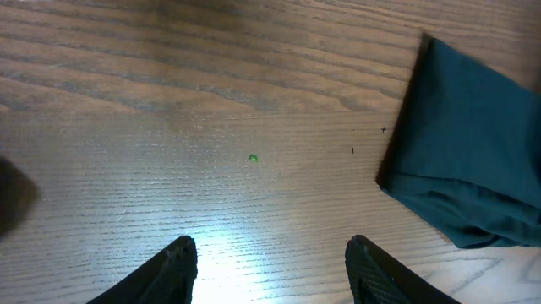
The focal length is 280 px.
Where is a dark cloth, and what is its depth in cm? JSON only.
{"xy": [462, 172], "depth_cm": 28.3}
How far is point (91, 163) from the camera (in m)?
0.19
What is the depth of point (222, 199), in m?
0.23
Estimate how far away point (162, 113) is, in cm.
20.3
